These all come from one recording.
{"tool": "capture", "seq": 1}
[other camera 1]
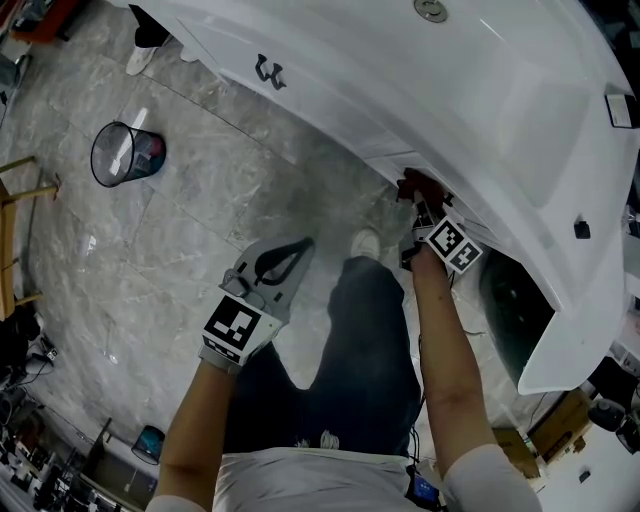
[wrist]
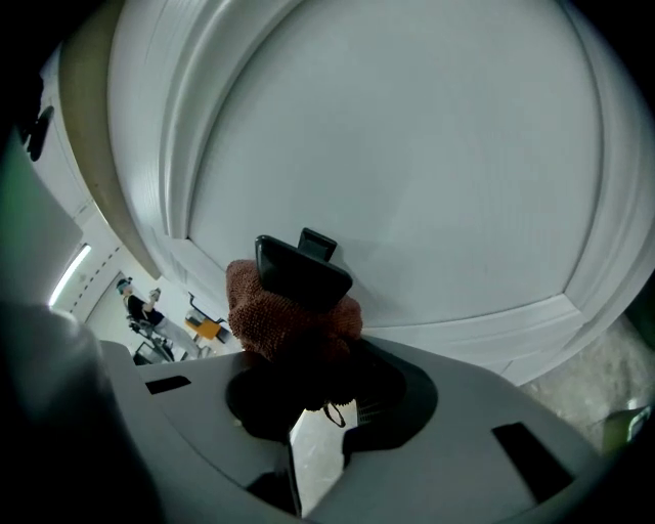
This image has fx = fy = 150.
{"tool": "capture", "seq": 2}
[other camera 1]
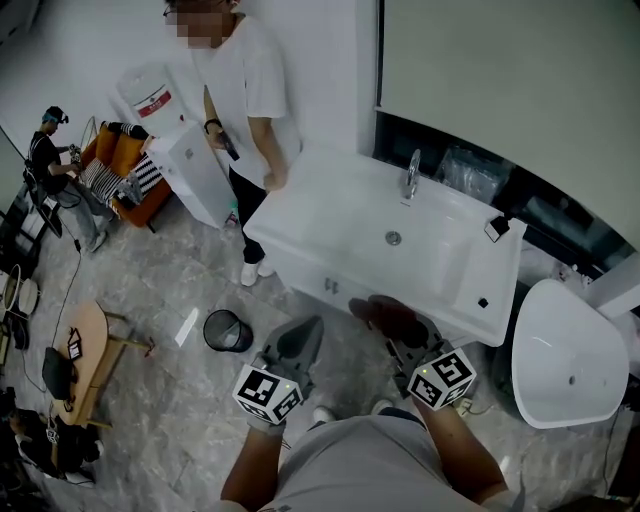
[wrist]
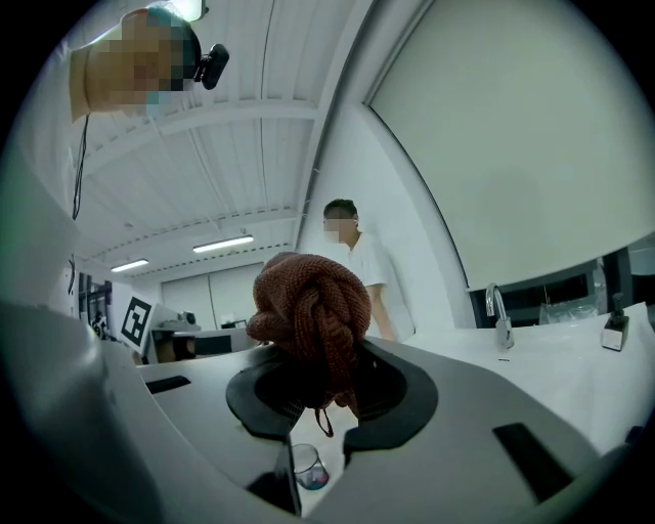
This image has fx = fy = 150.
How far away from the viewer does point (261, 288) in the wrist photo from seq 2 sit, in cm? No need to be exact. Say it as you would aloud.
Nine centimetres

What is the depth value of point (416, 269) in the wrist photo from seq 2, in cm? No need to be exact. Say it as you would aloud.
Seventy-eight centimetres

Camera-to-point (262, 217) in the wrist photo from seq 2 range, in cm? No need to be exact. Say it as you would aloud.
Two hundred fifty-seven centimetres

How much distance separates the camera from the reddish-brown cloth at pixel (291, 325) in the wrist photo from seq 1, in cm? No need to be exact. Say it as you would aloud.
Seven centimetres

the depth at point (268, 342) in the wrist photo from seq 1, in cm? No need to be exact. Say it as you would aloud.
Seven centimetres

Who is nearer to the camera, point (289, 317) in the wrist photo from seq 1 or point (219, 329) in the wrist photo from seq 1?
Point (289, 317) in the wrist photo from seq 1

